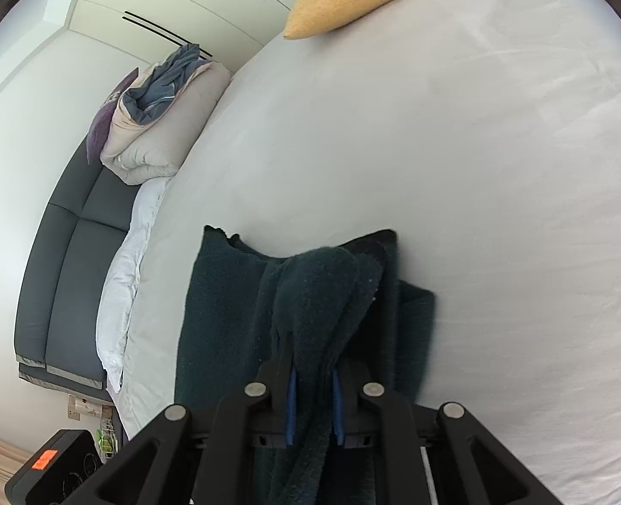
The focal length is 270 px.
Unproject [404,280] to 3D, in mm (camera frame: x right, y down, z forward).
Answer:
(56, 16, 153)

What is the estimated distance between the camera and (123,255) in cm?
103.0

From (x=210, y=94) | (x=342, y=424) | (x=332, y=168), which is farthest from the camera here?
(x=210, y=94)

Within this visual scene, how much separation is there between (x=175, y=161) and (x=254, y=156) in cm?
84.7

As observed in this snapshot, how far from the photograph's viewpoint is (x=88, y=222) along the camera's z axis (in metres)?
1.172

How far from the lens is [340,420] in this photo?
64 millimetres

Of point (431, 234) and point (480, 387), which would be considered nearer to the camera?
point (480, 387)

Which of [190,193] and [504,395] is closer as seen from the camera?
[504,395]

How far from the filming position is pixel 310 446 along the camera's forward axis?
0.275ft

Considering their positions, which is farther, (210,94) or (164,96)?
(210,94)

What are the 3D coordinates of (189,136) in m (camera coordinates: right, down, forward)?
(-0.558, -0.543, 1.070)

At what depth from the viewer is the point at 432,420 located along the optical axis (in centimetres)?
6.1

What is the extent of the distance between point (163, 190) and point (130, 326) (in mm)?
638

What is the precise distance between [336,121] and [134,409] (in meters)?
0.833

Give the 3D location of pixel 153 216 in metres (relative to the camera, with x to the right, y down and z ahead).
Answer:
(-0.704, -0.173, 1.055)

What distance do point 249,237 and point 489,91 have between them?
297mm

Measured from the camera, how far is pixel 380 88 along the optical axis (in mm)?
250

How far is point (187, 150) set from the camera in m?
1.078

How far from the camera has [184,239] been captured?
0.559m

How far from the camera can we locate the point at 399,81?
230 mm

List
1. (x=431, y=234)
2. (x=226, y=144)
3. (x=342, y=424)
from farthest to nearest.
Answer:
(x=226, y=144) → (x=431, y=234) → (x=342, y=424)

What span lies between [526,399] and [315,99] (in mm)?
408

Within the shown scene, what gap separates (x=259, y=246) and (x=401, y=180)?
0.173 m
